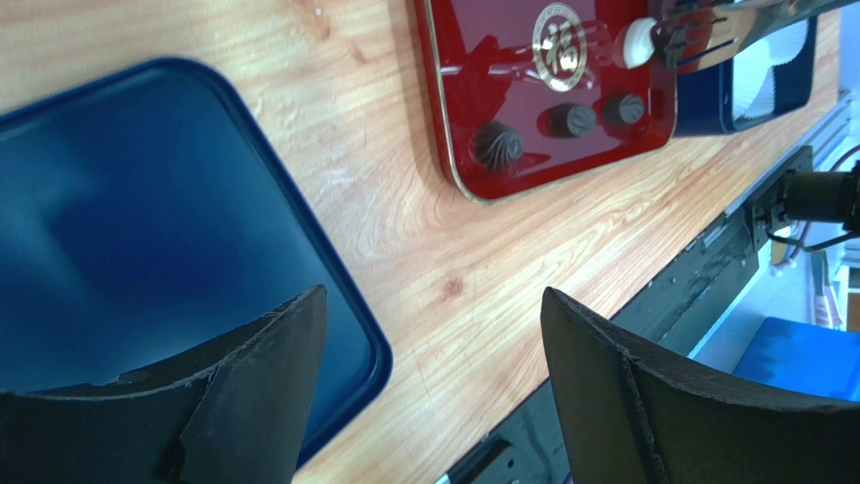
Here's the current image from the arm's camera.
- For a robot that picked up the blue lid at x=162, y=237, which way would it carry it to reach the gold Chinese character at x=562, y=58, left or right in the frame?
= right
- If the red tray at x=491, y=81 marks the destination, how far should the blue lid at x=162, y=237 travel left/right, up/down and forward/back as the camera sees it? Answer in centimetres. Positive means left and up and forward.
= -14.7, 9.7, 8.7
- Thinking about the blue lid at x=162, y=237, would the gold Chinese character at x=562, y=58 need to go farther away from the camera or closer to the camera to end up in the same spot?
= closer
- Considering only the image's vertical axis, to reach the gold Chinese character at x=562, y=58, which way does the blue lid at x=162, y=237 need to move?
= up
